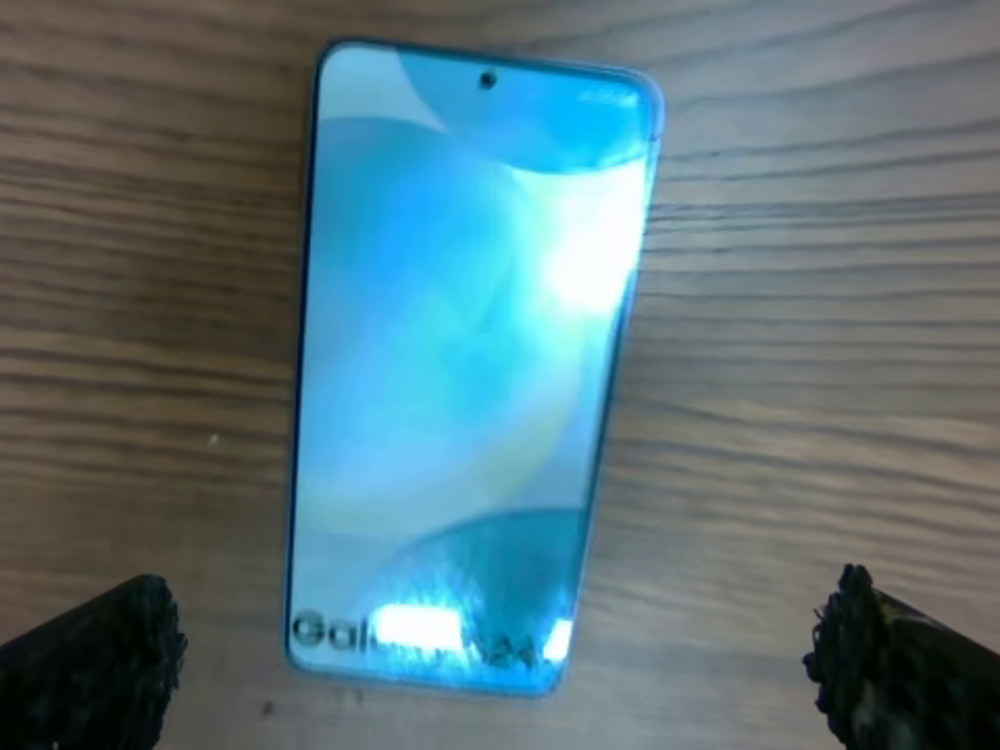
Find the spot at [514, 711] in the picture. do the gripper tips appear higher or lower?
Higher

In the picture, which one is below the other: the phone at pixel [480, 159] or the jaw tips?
The jaw tips

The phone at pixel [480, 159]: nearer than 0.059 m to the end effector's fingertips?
No

